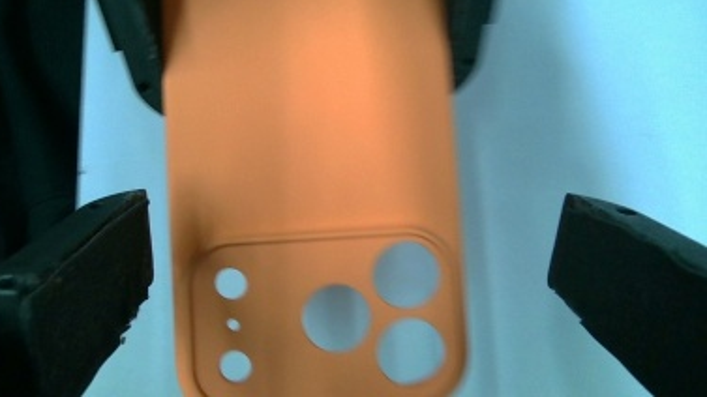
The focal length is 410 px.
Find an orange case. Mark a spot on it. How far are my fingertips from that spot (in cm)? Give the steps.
Where the fingertips would meet: pixel (341, 203), depth ~ 11.2 cm
Orange case: pixel (308, 92), depth ~ 9.6 cm
Ahead = object depth - fingertip depth = 9.6 - 11.2 = -1.6 cm
Right of the fingertips ~ -0.9 cm
Down from the fingertips ~ -2.7 cm
Distance = sqrt(ahead**2 + right**2 + down**2) = sqrt((-1.6)**2 + (-0.9)**2 + (-2.7)**2) = 3.3 cm
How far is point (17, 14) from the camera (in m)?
0.26
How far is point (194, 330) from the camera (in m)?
0.09
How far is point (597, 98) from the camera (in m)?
0.18
